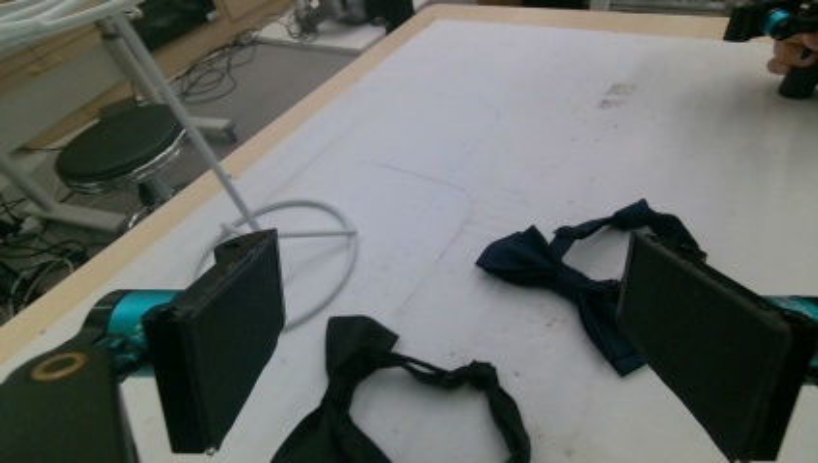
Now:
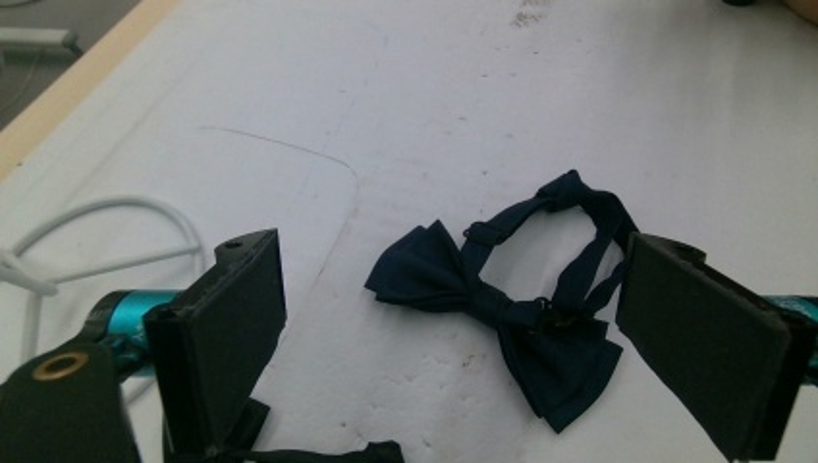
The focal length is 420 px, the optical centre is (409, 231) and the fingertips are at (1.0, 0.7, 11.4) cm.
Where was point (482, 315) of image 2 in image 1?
[565, 289]
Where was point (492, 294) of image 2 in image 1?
[573, 272]
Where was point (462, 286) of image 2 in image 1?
[549, 264]
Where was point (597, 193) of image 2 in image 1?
[662, 216]
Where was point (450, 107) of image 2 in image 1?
[546, 158]
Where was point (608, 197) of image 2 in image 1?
[671, 218]
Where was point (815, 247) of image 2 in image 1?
out of view
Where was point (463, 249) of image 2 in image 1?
[552, 243]
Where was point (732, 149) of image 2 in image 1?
[785, 197]
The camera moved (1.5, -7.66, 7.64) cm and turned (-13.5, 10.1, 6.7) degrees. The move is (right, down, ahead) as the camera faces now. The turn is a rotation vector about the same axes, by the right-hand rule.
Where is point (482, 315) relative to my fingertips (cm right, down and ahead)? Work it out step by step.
Same point in image 1: (565, 289)
Lens distortion: small
Corrected for the turn = (565, 289) rotated by (13.5, -10.1, -6.7) degrees = (485, 176)
Parallax in y = 176 - 315 = -139 px
Pixels from centre = 176 - 231 = -55 px
Depth = (focal length · move down - pixels from centre · move ahead) / parallax = (420 · (-7.66) - (-55) · 7.64) / (-139) = (-3217.2 - (-420.2)) / (-139) = -2797 / (-139) = 20.1 cm
Right of the camera = (x - centre x) · depth / focal length = (482 - 409) · 20.1 / 420 = 3.5 cm
Down from the camera = (y - centre y) · depth / focal length = (315 - 231) · 20.1 / 420 = 4.0 cm
From the fingertips = (right, down, depth) - fingertips = (3.5, 4.0, 20.1) - (1.0, 0.7, 11.4) = (2.5, 3.3, 8.7) cm
Between the fingers? no
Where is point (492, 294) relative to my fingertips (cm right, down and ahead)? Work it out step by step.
Same point in image 1: (573, 272)
Lens distortion: small
Corrected for the turn = (573, 272) rotated by (13.5, -10.1, -6.7) degrees = (491, 158)
Parallax in y = 158 - 294 = -136 px
Pixels from centre = 158 - 231 = -73 px
Depth = (focal length · move down - pixels from centre · move ahead) / parallax = (420 · (-7.66) - (-73) · 7.64) / (-136) = (-3217.2 - (-557.72)) / (-136) = -2659.48 / (-136) = 19.6 cm
Right of the camera = (x - centre x) · depth / focal length = (492 - 409) · 19.6 / 420 = 3.9 cm
Down from the camera = (y - centre y) · depth / focal length = (294 - 231) · 19.6 / 420 = 2.9 cm
From the fingertips = (right, down, depth) - fingertips = (3.9, 2.9, 19.6) - (1.0, 0.7, 11.4) = (2.9, 2.2, 8.2) cm
Between the fingers? no
